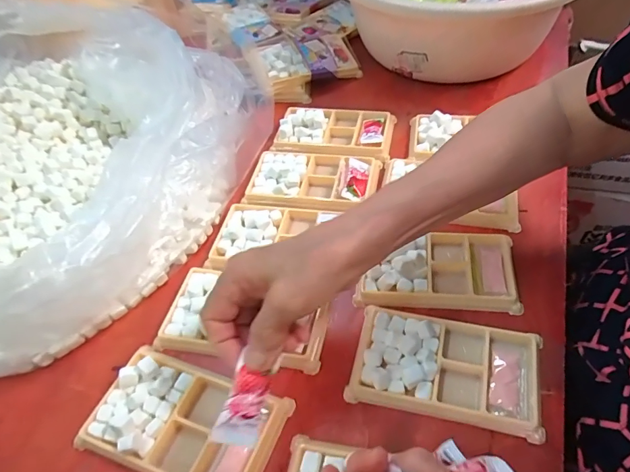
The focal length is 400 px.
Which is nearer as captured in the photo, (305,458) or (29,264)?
(305,458)

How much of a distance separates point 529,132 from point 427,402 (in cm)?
20.6

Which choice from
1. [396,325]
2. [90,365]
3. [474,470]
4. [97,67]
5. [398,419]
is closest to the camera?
[474,470]

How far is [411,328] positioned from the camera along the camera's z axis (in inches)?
12.00

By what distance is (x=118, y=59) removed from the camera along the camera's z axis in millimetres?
513

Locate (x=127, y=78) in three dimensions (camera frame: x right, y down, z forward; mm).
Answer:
(-206, -174, 491)

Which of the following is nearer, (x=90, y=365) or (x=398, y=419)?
(x=398, y=419)

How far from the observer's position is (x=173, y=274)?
1.282 feet

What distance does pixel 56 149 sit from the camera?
49.2 centimetres

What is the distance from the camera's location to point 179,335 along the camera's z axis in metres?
0.335

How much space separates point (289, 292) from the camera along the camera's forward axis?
236mm

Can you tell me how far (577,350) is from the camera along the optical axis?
1.052 feet

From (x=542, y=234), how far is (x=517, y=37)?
0.758 ft

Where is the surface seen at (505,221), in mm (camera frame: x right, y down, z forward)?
(182, -14, 366)

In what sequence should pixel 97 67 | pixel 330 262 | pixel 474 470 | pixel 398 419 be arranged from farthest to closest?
1. pixel 97 67
2. pixel 398 419
3. pixel 330 262
4. pixel 474 470

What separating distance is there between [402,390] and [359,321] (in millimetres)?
70

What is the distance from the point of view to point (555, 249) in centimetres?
34.4

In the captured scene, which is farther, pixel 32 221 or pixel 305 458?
pixel 32 221

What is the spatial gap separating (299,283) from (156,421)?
157 mm

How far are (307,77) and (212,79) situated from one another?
122 mm

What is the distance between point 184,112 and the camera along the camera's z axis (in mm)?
433

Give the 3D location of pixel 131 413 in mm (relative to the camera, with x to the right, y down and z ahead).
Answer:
(-130, 128, 297)

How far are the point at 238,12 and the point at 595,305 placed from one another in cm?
63.8
